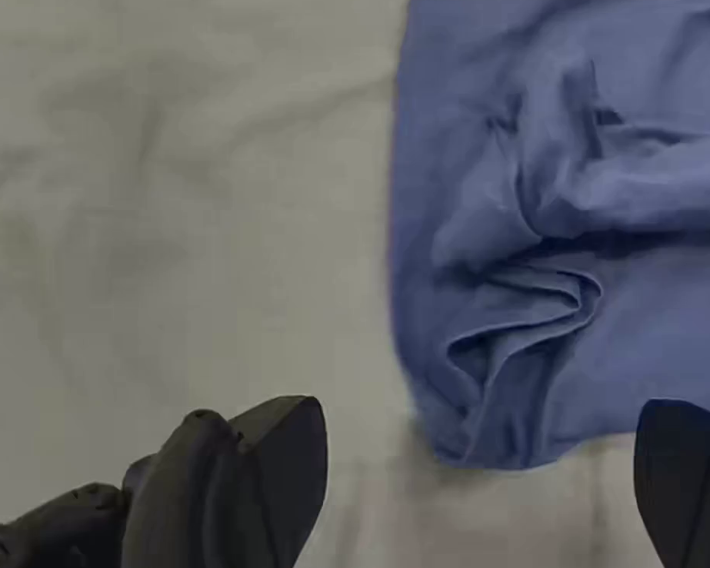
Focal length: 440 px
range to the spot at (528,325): 16.1 centimetres
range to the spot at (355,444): 17.6 centimetres
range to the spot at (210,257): 20.2 centimetres
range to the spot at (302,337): 18.7 centimetres
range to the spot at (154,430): 19.6 centimetres
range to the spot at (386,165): 19.0 centimetres
